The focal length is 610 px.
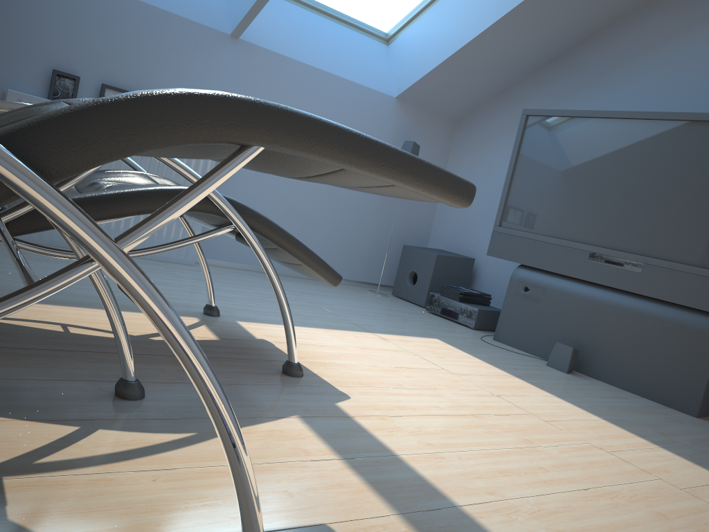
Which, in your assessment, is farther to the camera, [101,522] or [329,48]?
[329,48]

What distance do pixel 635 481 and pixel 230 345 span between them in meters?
1.41

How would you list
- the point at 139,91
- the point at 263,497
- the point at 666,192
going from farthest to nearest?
the point at 666,192 > the point at 263,497 > the point at 139,91

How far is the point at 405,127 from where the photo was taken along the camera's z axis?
16.0 ft

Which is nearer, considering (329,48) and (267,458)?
(267,458)

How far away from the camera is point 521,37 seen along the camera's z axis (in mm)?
4153

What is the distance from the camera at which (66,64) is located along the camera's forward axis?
11.4 ft

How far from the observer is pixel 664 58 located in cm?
375

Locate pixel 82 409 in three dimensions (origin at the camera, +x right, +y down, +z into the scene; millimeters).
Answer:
(-630, 332, 1420)

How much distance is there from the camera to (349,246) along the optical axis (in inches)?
189

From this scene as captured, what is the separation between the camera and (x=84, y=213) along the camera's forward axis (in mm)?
707

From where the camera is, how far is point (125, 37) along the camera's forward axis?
362 cm

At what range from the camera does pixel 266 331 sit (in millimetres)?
2624

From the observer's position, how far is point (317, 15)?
4529mm

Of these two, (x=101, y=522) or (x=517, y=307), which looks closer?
(x=101, y=522)

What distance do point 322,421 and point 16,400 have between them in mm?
756

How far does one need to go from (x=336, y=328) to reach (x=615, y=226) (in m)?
1.63

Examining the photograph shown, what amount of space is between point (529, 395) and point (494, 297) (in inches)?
81.5

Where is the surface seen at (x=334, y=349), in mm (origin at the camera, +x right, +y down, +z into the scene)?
(-83, 351, 2584)

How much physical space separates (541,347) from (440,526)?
8.04 ft

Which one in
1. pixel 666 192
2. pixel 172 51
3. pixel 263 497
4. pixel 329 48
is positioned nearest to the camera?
pixel 263 497

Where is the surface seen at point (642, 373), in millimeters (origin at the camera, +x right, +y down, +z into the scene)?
(1449, 542, 3092)

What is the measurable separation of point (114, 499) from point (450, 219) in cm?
424
